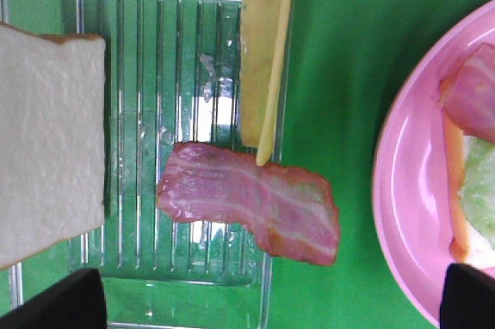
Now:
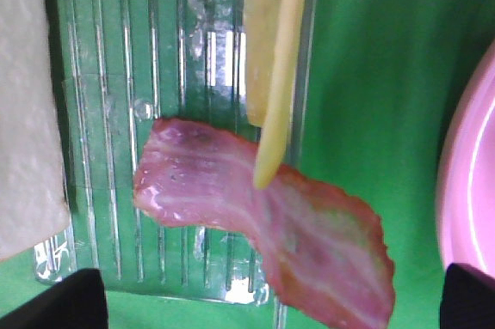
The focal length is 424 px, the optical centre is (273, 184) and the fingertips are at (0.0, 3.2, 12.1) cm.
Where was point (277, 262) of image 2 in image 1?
[265, 229]
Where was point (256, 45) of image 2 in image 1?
[248, 92]
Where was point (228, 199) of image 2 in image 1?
[227, 199]
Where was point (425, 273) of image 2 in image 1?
[370, 255]
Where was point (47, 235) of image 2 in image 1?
[90, 228]
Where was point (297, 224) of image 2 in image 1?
[279, 198]
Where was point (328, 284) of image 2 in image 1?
[300, 233]
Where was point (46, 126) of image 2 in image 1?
[98, 146]
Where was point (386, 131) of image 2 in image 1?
[337, 150]
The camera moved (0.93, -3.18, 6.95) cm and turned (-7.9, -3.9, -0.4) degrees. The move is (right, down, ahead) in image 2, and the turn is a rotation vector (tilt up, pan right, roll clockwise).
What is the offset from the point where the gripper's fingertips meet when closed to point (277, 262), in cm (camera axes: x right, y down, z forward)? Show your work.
In image 1: (265, 229)
Lens distortion: small
With the camera's turn undone = (265, 229) rotated by (7.9, 3.9, 0.4) degrees = (294, 170)
Disparity in y = 170 - 262 = -92 px
Pixels from centre = 170 - 184 = -14 px
Depth = (focal length * move down - pixels from centre * move ahead) / disparity = (424 * (-3.18) - (-14) * 6.95) / (-92) = (-1348.32 - (-97.3)) / (-92) = -1251.02 / (-92) = 13.6 cm
Right of the camera = (x - centre x) * depth / focal length = (277 - 273) * 13.6 / 424 = 0.1 cm
Down from the camera = (y - centre y) * depth / focal length = (262 - 184) * 13.6 / 424 = 2.5 cm
From the fingertips = (right, down, depth) - fingertips = (0.1, 2.5, 13.6) - (0.0, 3.2, 12.1) = (0.1, -0.7, 1.5) cm
Between the fingers? no
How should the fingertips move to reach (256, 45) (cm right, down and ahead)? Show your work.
In image 1: (248, 92)
Lens distortion: small, but the parallax is too slight for a reliable depth
Depth by eye: about 15.9 cm
Right of the camera = (x - centre x) * depth / focal length = (256 - 273) * 15.9 / 424 = -0.6 cm
Down from the camera = (y - centre y) * depth / focal length = (45 - 184) * 15.9 / 424 = -5.2 cm
From the fingertips = (right, down, depth) - fingertips = (-0.6, -5.2, 15.9) - (0.0, 3.2, 12.1) = (-0.6, -8.4, 3.8) cm
Between the fingers? no
